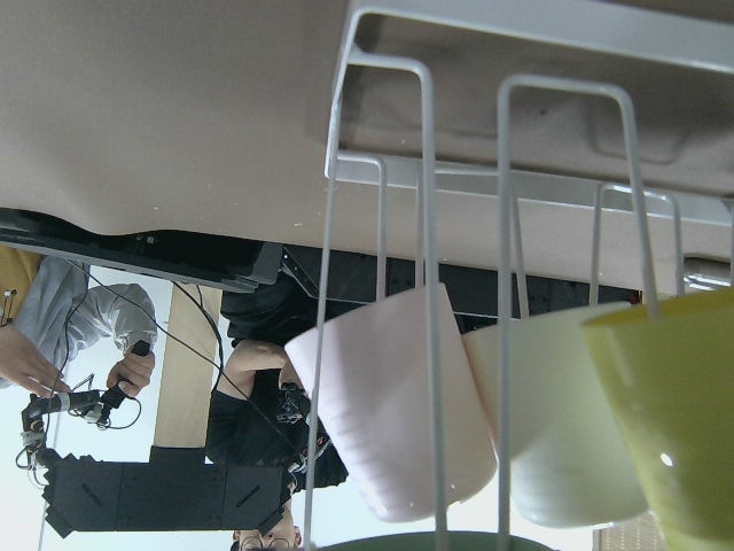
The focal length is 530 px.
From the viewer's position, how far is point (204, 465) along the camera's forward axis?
3.340 feet

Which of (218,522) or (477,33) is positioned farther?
(218,522)

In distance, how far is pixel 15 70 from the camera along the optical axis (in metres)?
0.209

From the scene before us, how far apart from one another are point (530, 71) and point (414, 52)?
0.133ft

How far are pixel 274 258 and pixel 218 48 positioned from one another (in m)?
0.373

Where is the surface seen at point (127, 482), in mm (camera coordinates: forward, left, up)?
(974, 438, -373)

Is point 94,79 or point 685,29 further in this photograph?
point 94,79

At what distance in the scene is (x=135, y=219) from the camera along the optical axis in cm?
43.5

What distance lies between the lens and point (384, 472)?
206 mm

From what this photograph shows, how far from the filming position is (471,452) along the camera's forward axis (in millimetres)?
211

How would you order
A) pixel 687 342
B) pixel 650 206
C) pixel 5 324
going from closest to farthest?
pixel 687 342 < pixel 650 206 < pixel 5 324

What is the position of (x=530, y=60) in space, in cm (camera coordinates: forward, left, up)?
(17.5, -5.3, 7.2)

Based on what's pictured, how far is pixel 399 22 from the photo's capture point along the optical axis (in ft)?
0.532

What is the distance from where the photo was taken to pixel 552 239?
1.337ft

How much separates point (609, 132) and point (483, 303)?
1.120ft

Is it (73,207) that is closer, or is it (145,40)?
(145,40)

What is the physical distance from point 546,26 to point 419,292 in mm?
102

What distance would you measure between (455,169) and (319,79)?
0.092 metres

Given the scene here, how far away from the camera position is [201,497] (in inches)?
39.60

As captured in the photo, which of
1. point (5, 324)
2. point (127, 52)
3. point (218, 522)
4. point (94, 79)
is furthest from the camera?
point (5, 324)

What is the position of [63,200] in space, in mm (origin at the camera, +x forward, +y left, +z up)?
(398, 227, 59)

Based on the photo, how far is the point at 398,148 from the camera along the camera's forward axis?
25.9 centimetres

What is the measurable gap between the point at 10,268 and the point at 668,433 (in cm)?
139.7
